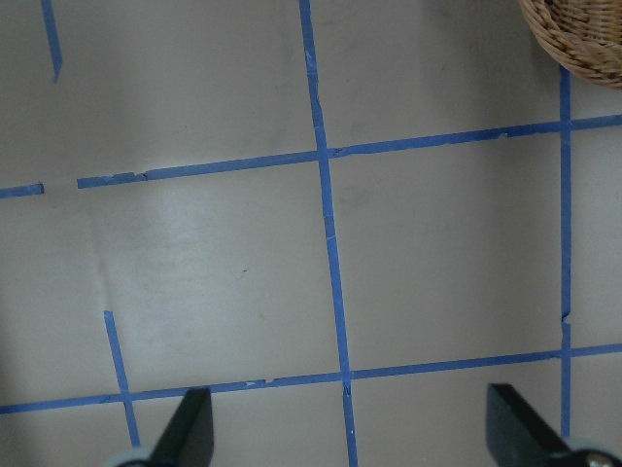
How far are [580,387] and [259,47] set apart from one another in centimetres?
48.7

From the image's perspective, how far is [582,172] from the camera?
1.449 ft

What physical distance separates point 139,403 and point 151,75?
0.35 metres

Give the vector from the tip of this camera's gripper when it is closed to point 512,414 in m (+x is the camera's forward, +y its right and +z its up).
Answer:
(-0.035, 0.044, 0.007)

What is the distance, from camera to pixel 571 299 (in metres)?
0.47

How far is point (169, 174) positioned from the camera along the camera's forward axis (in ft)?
1.48

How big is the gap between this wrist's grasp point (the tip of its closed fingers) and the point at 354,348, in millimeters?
332

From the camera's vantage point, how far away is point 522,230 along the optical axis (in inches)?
17.89

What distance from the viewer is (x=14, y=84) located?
43.6 centimetres

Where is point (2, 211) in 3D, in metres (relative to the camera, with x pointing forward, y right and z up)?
(0.462, -0.319, 0.023)

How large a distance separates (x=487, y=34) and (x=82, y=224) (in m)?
0.44

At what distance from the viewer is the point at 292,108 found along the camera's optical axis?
0.43 meters

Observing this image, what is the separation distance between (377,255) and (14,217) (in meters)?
0.38

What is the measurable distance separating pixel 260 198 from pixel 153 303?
0.16 metres

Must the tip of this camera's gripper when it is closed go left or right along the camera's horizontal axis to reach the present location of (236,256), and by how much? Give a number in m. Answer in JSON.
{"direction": "left", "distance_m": 0.090}

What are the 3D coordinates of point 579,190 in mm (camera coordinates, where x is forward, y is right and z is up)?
(445, 263, 43)

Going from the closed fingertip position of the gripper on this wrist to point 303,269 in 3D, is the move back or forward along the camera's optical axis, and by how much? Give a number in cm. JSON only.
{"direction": "forward", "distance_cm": 30.7}

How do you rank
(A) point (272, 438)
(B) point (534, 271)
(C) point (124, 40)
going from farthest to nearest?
1. (A) point (272, 438)
2. (B) point (534, 271)
3. (C) point (124, 40)

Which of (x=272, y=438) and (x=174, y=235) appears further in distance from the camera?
(x=272, y=438)

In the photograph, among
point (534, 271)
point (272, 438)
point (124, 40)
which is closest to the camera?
point (124, 40)

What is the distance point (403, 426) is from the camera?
501mm

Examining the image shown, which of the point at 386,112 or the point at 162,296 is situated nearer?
the point at 386,112

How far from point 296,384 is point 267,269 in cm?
13.4

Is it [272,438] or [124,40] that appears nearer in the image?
[124,40]

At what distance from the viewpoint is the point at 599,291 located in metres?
0.47

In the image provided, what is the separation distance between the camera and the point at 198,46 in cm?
42.5

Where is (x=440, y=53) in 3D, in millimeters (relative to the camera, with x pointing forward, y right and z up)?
(422, 119, 169)
